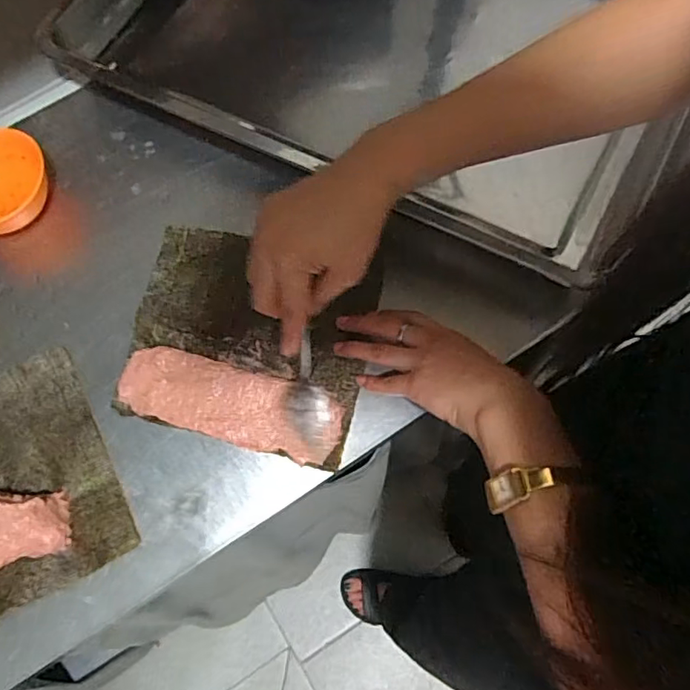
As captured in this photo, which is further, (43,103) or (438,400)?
(43,103)

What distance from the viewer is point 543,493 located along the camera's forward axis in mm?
315

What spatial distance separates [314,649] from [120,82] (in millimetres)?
1087

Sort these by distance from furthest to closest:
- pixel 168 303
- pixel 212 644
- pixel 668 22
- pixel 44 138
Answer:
pixel 212 644 > pixel 44 138 > pixel 168 303 > pixel 668 22

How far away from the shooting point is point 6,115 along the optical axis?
560mm

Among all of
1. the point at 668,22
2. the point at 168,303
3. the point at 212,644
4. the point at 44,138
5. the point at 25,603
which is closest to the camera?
the point at 668,22

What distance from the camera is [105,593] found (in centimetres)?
40.5

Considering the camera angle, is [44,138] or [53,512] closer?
[53,512]

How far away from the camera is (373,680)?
1133 millimetres

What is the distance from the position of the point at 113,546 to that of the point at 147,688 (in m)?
0.89

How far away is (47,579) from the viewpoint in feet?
1.30

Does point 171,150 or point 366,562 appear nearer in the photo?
point 171,150

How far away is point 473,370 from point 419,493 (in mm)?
852

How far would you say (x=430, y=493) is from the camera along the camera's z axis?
117.6 cm

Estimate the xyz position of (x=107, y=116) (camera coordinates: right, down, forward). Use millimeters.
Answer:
(-250, -241, 564)

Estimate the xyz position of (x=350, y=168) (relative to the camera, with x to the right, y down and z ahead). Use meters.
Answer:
(0.002, -0.114, 0.362)

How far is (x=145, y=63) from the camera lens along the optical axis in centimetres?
63.8

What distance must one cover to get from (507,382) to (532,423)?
35mm

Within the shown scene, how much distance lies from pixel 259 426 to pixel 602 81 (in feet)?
1.05

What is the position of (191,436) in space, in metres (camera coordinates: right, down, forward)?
(-0.128, 0.076, 0.448)

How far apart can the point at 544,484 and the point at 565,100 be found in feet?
0.73

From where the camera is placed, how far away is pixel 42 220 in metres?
0.51

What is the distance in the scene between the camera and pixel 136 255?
508 mm
